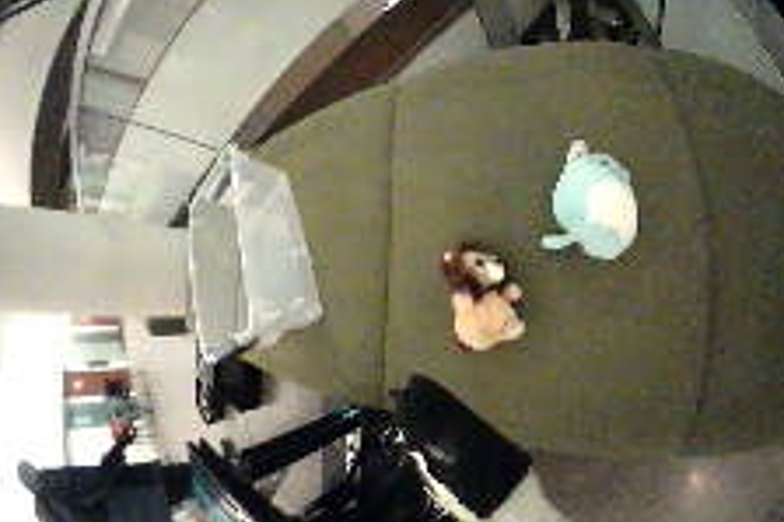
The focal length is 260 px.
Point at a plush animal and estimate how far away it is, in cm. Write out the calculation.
Position in the image: (484, 292)
Opposite edges: (474, 247), (494, 343)
Size in the image = √((494 − 474)² + (343 − 247)²) = 98 px
Physical size ≈ 13.1 cm
Depth = focal length × physical size / size in the image = 260 × 13.1 / 98 = 34.8 cm
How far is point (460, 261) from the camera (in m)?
0.34
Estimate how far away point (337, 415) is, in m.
0.60
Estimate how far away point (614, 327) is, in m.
0.30
